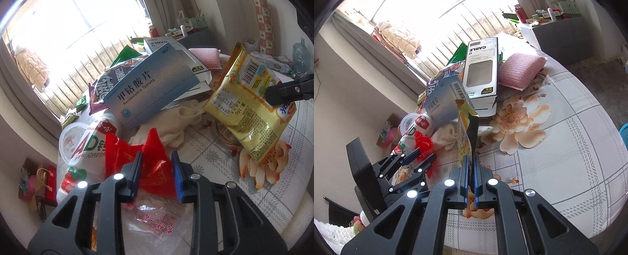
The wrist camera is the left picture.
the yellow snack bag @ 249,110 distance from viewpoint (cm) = 9.4
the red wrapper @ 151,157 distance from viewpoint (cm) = 11.0
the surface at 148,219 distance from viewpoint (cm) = 10.7
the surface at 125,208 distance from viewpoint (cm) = 12.4
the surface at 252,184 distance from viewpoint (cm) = 8.6
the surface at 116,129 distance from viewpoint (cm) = 18.1
